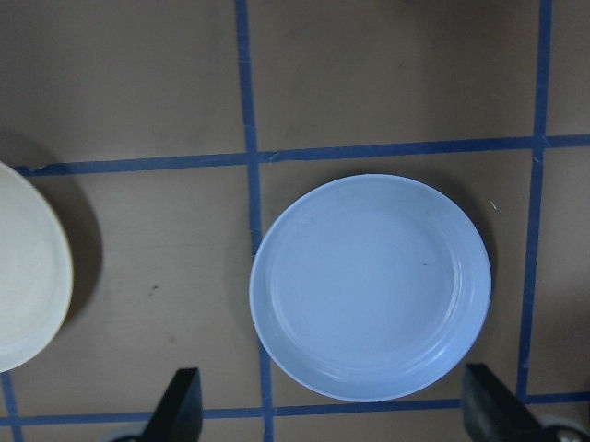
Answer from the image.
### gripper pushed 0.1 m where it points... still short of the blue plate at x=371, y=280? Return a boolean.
True

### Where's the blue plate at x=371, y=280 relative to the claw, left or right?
Looks like right.

